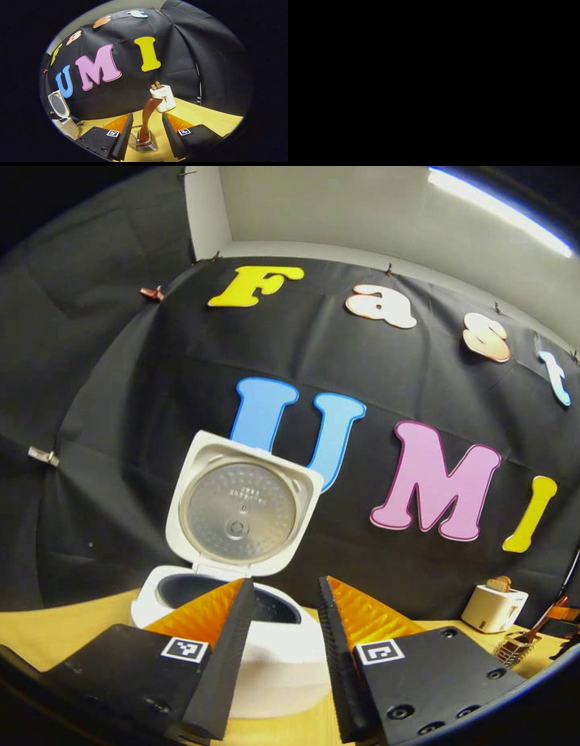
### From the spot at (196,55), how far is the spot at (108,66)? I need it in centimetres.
70.2 cm.

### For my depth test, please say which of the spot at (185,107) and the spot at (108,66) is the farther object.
The spot at (108,66).

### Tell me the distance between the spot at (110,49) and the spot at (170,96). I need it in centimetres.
54.5 cm.

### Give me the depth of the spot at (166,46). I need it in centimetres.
49.9 cm.

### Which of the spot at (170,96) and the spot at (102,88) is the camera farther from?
The spot at (102,88).

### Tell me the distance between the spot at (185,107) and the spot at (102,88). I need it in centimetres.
58.1 cm.

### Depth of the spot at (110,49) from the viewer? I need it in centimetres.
43.1 cm.

